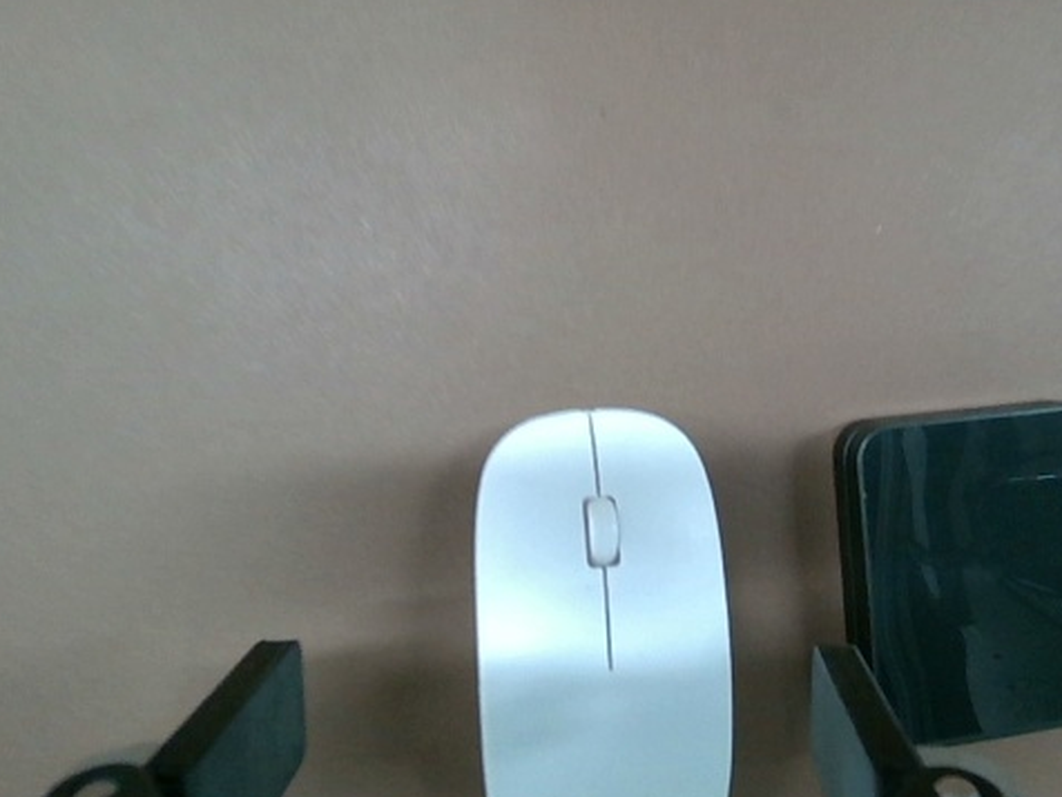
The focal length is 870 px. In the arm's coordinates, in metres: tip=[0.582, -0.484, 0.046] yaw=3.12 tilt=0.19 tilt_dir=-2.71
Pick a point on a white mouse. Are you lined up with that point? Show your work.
White mouse: pixel (603, 635)
Spot straight below the gripper: (544, 608)
Error right in the picture: about 0.014 m
Error up in the picture: about -0.007 m
Picture right, in the arm's axes = (cos(yaw), sin(yaw)) = (cos(3.12), sin(3.12)) = (-1.000, 0.022)
Picture up, in the arm's axes = (-sin(yaw), cos(yaw)) = (-0.022, -1.000)
Move = error right * picture right + error up * picture up = 0.014 * (-1.000, 0.022) + (-0.007) * (-0.022, -1.000) = (-0.014, 0.007) m
Target = tip + move = (0.582, -0.484) + (-0.014, 0.007) = (0.568, -0.477) m
Distance to move = sqrt((-0.014)^2 + 0.007^2) = 0.016 m
Lined up (within 0.02 m)? 0.016 < 0.02, so yes
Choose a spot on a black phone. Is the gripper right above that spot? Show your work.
Black phone: pixel (987, 563)
Spot straight below the gripper: (544, 608)
Error right in the picture: about 0.113 m
Error up in the picture: about 0.001 m
Picture right, in the arm's axes = (cos(yaw), sin(yaw)) = (cos(3.12), sin(3.12)) = (-1.000, 0.022)
Picture up, in the arm's axes = (-sin(yaw), cos(yaw)) = (-0.022, -1.000)
Move = error right * picture right + error up * picture up = 0.113 * (-1.000, 0.022) + 0.001 * (-0.022, -1.000) = (-0.113, 0.001) m
Target = tip + move = (0.582, -0.484) + (-0.113, 0.001) = (0.469, -0.483) m
Distance to move = sqrt((-0.113)^2 + 0.001^2) = 0.113 m
Lined up (within 0.02 m)? 0.113 >= 0.02, so no
